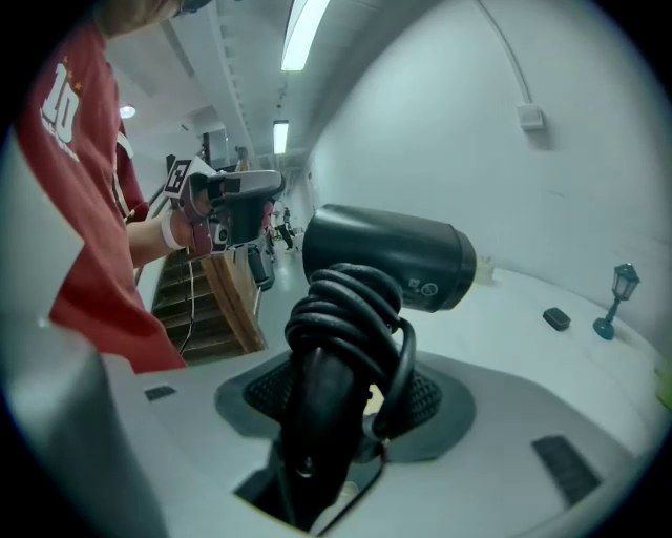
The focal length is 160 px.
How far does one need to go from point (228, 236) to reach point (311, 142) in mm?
3326

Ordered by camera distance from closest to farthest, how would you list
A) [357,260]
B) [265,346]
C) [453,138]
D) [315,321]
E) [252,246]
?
[315,321] → [357,260] → [453,138] → [265,346] → [252,246]

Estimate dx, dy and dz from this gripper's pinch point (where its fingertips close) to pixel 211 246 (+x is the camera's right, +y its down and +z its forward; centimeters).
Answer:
(-17.4, -8.1, 7.9)

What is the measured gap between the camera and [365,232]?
0.107m

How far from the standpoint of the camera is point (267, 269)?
2.268 metres

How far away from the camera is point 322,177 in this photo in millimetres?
2454

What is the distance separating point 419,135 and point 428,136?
0.073 m

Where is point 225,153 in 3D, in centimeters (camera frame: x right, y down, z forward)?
(-397.5, -387.9, 403.6)

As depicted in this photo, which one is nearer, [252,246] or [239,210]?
[239,210]

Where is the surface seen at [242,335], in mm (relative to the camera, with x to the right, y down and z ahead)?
(-729, 517, 1004)

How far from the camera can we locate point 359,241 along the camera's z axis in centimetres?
10.7

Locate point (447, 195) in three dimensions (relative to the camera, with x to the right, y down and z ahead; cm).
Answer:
(54.9, -35.8, 67.5)

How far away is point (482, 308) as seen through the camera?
34.0cm

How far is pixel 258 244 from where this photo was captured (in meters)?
2.103

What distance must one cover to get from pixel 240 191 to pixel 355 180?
62.03 inches

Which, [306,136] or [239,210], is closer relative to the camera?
[239,210]

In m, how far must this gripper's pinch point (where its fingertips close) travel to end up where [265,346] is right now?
1.358

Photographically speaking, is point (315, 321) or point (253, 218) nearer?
point (315, 321)

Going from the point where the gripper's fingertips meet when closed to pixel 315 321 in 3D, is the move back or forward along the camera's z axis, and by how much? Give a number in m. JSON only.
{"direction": "back", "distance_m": 0.032}

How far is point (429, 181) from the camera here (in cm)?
74.7

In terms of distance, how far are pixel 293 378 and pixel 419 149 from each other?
3.580 ft

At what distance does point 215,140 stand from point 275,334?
241.08 inches

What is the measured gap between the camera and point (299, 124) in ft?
7.091

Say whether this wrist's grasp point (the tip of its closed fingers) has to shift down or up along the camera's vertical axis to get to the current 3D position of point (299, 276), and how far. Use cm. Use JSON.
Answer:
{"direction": "down", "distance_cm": 12.4}

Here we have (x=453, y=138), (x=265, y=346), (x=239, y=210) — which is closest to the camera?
(x=239, y=210)

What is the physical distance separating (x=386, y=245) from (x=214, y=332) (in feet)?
5.693

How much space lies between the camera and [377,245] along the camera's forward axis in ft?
0.347
